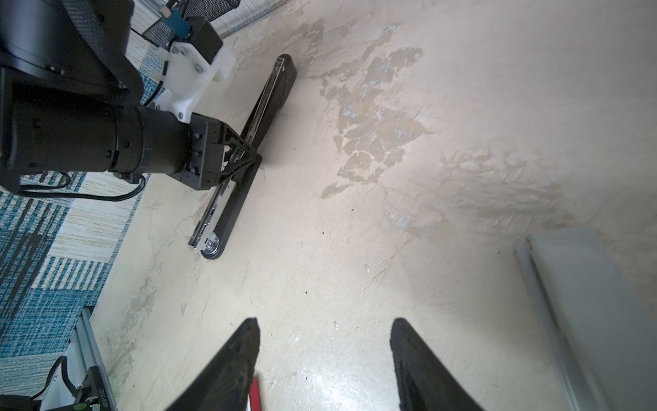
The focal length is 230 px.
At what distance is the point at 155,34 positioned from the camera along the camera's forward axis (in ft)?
1.62

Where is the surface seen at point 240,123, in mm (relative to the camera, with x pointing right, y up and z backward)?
(-148, 130, -403)

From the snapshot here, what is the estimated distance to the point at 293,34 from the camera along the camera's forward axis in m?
0.39

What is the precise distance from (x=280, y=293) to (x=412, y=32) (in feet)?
0.97

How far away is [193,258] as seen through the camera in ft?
1.18

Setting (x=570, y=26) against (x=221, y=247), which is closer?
(x=570, y=26)

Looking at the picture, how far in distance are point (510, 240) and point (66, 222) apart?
825mm

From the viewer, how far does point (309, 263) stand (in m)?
0.23

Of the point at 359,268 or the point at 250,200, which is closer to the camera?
the point at 359,268

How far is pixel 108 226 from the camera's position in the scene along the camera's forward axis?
59.8cm

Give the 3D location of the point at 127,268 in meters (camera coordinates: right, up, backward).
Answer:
(-0.427, -0.132, -0.498)

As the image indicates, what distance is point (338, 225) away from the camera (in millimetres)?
228

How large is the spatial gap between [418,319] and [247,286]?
0.634 ft

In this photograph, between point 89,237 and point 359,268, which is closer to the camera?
point 359,268

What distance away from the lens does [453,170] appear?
0.18 metres

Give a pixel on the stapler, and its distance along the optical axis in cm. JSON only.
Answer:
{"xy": [228, 210], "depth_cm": 33.0}

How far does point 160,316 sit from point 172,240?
0.12 metres

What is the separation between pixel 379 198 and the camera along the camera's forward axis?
0.21 meters

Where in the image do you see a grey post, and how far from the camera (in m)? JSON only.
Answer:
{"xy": [586, 302], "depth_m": 0.125}
